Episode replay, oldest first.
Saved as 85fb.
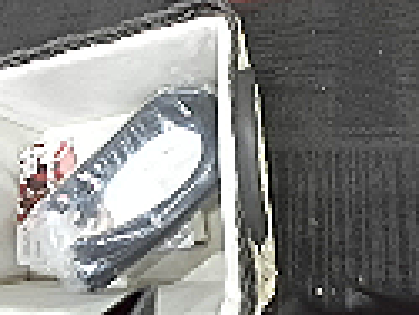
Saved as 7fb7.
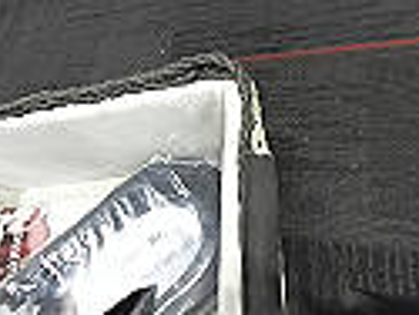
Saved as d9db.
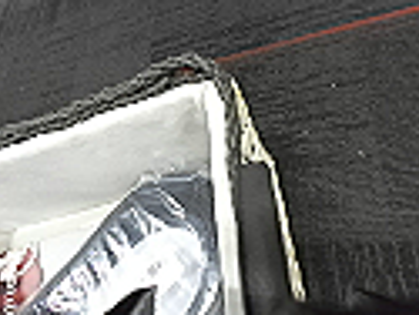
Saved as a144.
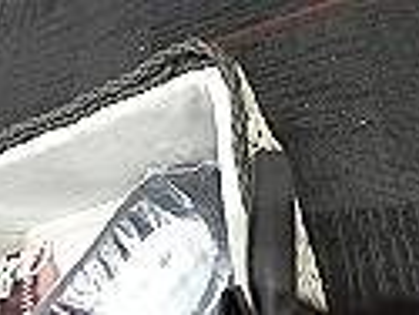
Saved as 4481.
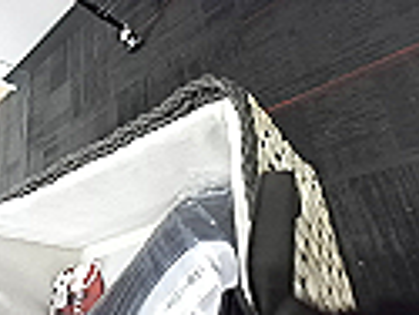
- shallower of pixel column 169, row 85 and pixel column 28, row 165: Pixel column 169, row 85.
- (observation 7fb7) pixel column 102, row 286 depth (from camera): 10.9 in.
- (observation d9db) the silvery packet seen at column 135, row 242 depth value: 10.3 in.
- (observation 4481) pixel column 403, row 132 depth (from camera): 24.8 in.
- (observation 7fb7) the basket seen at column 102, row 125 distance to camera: 10.1 in.
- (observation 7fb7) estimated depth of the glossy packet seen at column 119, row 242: 11.4 in.
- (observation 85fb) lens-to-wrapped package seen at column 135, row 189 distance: 14.2 in.
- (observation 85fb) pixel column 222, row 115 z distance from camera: 9.5 in.
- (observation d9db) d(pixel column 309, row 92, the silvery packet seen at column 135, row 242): 9.7 in.
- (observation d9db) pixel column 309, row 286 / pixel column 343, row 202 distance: 3.3 in.
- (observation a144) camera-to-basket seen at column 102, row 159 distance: 10.5 in.
